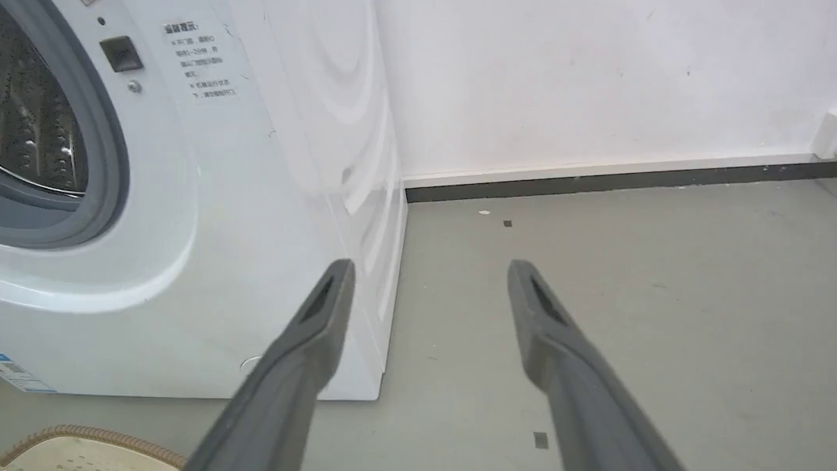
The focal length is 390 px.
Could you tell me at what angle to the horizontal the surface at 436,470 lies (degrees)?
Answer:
0
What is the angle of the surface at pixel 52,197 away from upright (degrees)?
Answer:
71
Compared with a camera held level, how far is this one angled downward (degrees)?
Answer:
39
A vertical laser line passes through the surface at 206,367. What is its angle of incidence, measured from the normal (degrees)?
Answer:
88
